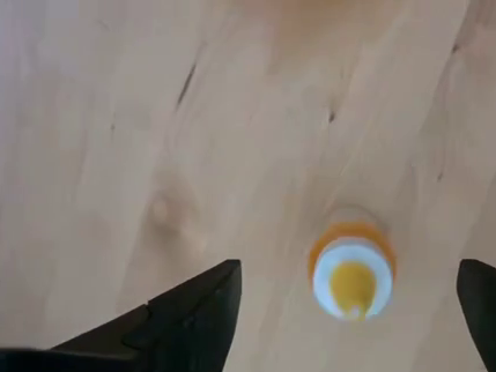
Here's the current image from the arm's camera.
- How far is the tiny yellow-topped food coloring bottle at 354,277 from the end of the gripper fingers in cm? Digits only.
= 2.4
